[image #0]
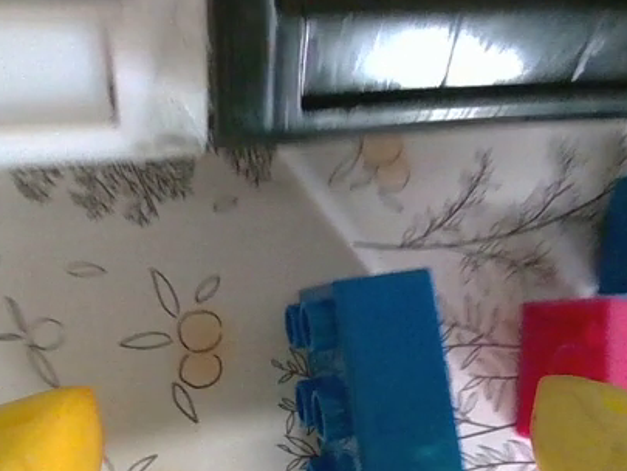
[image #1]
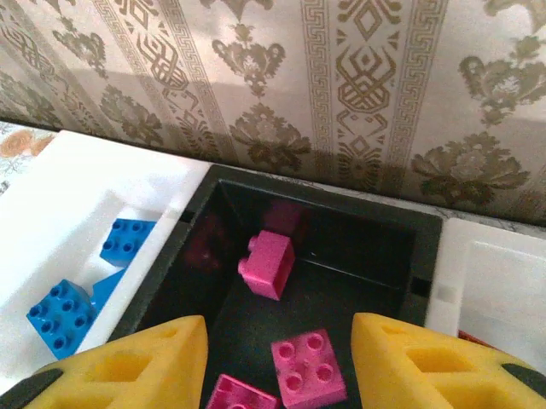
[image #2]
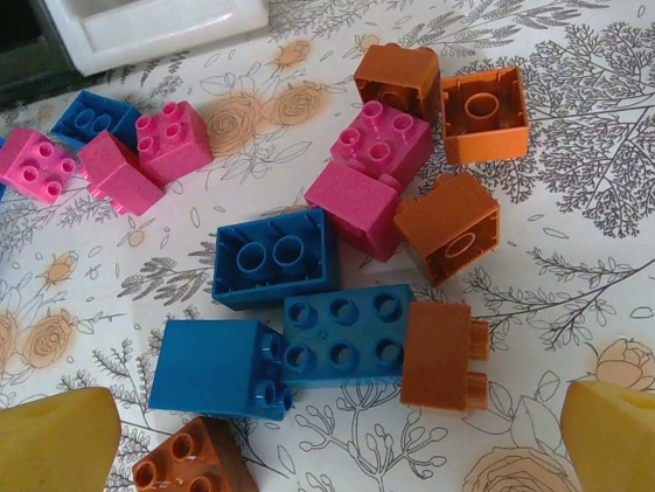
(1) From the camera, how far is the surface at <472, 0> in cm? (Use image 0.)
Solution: 10.9
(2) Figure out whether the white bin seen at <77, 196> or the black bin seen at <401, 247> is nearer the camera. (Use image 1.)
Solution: black bin
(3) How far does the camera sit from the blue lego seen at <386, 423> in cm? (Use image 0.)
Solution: 10.7
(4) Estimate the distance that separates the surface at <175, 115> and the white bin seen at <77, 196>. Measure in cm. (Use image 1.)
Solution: 10.1
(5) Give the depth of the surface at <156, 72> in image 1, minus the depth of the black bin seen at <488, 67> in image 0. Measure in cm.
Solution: 12.9
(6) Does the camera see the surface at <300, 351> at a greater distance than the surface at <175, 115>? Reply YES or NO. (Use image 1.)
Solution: NO
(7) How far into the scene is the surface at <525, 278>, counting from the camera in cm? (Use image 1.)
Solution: 14.1
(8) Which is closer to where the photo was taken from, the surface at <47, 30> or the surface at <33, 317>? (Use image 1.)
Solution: surface at <33, 317>
